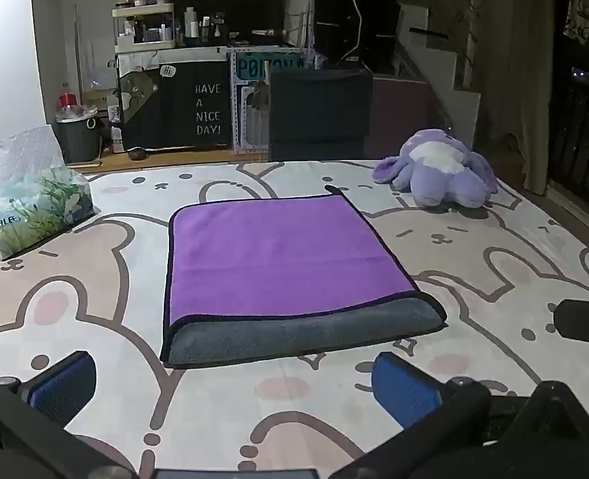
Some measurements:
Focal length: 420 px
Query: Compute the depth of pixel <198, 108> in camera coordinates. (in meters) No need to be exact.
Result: 2.20 m
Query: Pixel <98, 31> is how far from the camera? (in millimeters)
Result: 2129 mm
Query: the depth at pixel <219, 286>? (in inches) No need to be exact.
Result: 19 in
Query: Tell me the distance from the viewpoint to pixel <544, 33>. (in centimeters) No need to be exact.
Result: 243 cm
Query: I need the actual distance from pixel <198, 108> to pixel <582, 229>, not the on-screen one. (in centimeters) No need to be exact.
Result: 262 cm
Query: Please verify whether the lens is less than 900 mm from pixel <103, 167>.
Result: nope
